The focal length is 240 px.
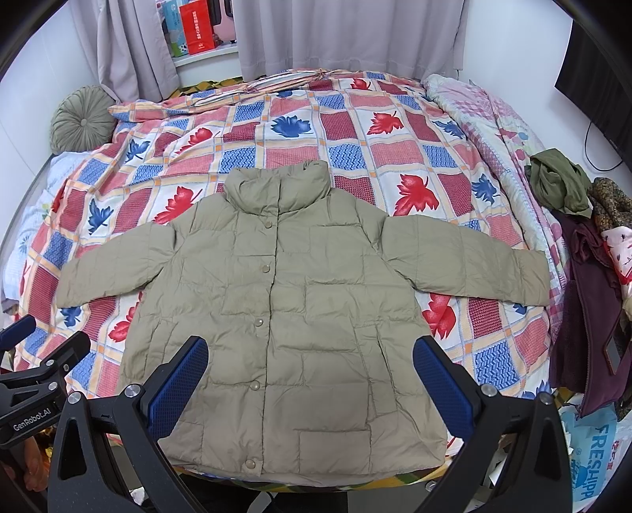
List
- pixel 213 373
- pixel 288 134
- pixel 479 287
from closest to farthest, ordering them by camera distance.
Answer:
1. pixel 213 373
2. pixel 479 287
3. pixel 288 134

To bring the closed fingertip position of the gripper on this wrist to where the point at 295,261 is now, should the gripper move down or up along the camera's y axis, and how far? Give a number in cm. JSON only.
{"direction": "up", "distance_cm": 5.3}

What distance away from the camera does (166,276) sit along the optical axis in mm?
430

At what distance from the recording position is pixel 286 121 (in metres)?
0.636

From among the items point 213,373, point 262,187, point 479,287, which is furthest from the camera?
point 262,187

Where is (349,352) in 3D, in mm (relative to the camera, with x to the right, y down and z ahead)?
(62, 128, 363)

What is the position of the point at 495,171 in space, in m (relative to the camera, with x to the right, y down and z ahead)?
(0.579, -0.309, 0.546)

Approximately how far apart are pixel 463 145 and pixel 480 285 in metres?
0.522

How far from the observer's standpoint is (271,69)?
0.788 meters

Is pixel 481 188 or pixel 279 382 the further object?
pixel 481 188

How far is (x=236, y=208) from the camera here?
1.669ft

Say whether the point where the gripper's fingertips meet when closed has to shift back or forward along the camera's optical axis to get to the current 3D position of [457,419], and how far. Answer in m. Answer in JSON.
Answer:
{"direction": "back", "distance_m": 0.066}

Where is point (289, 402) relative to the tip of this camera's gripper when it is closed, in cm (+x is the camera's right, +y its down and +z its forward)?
(-3.1, 15.6, 18.8)

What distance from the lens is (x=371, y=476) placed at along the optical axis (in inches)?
9.79

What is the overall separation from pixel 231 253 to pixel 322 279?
0.589 feet

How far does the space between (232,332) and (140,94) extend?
1.241 meters

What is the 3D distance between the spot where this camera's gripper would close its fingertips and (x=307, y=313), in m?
0.270

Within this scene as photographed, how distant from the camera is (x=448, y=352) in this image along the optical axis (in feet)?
1.201

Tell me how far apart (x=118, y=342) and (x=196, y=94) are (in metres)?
0.902

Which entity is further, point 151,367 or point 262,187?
point 262,187

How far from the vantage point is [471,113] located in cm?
62.2

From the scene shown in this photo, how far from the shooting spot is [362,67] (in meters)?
0.805

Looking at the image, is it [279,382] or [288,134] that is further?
[288,134]

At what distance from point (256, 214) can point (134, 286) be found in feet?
1.009

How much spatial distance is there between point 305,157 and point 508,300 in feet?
1.981

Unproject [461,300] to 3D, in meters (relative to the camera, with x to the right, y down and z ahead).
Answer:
(0.289, 0.057, 0.398)

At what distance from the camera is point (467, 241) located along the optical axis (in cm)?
43.2
